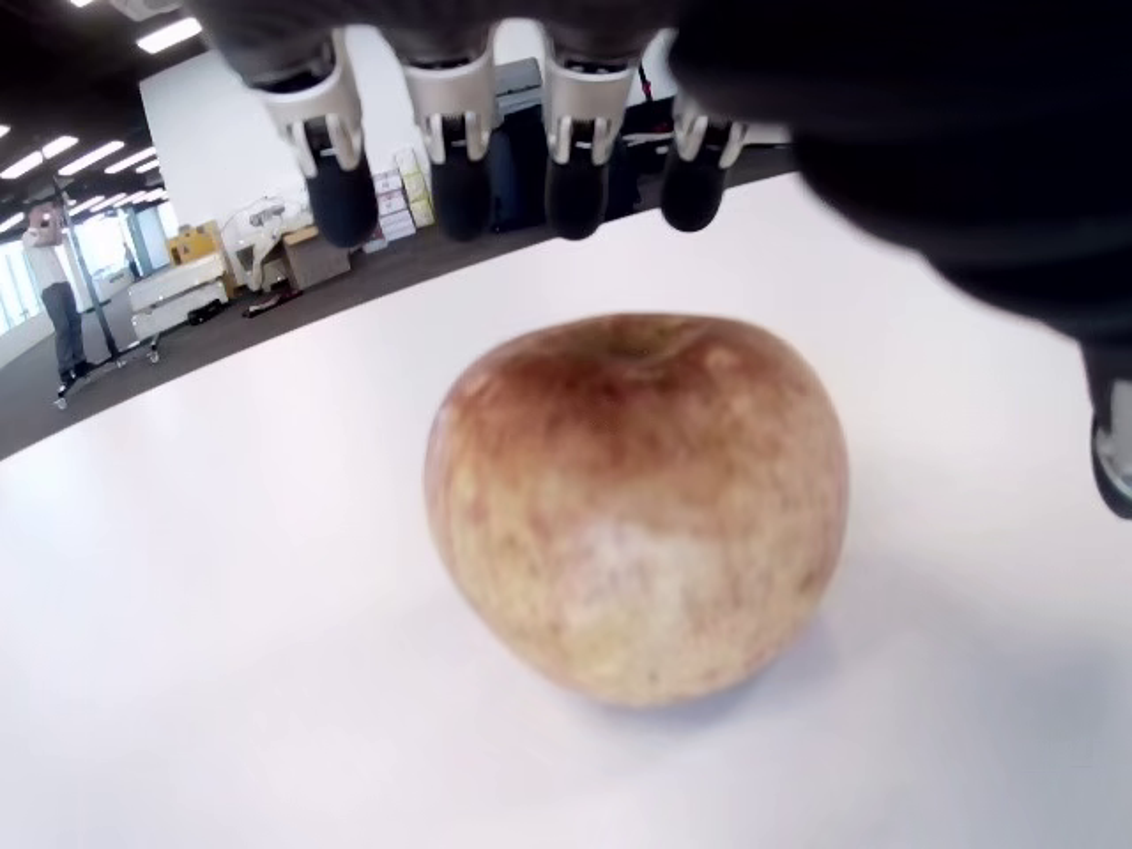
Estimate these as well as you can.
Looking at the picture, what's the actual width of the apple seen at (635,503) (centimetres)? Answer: Around 6.8 cm, I'd say.
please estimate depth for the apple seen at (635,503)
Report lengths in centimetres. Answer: Depth: 9.8 cm.
